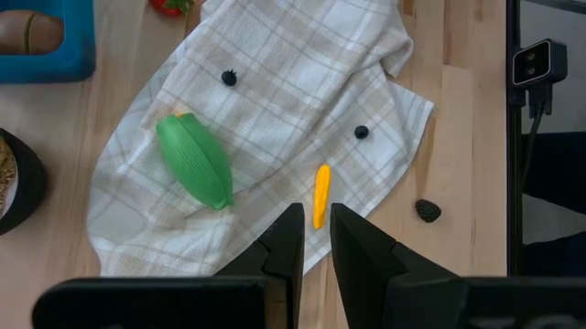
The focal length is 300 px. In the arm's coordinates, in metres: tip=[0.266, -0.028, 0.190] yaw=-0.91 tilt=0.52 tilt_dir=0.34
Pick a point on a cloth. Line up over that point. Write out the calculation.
Cloth: at (309, 50)
Going straight down, the gripper lands at: (270, 213)
Offset right in the image ≈ 0.039 m
Offset up in the image ≈ 0.174 m
Image right, in the arm's axes = (cos(yaw), sin(yaw)) = (cos(-0.91), sin(-0.91)) = (0.614, -0.790)
Image up, in the arm's axes = (-sin(yaw), cos(yaw)) = (0.790, 0.614)
Move = offset right × image right + offset up × image up = 0.039 × (0.614, -0.790) + 0.174 × (0.790, 0.614) = (0.161, 0.076) m
New position = tip + move = (0.266, -0.028) + (0.161, 0.076) = (0.427, 0.048) m
Distance to move = √(0.161² + 0.076²) = 0.178 m
Lined up before moving (within 0.02 m)? 0.178 ≥ 0.02, so no
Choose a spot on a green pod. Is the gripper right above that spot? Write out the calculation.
Green pod: at (196, 159)
Going straight down, the gripper lands at: (270, 213)
Offset right in the image ≈ -0.067 m
Offset up in the image ≈ 0.044 m
Image right, in the arm's axes = (cos(yaw), sin(yaw)) = (cos(-0.91), sin(-0.91)) = (0.614, -0.790)
Image up, in the arm's axes = (-sin(yaw), cos(yaw)) = (0.790, 0.614)
Move = offset right × image right + offset up × image up = -0.067 × (0.614, -0.790) + 0.044 × (0.790, 0.614) = (-0.006, 0.080) m
New position = tip + move = (0.266, -0.028) + (-0.006, 0.080) = (0.260, 0.052) m
Distance to move = √((-0.006)² + 0.080²) = 0.080 m
Lined up (within 0.02 m)? 0.080 ≥ 0.02, so no
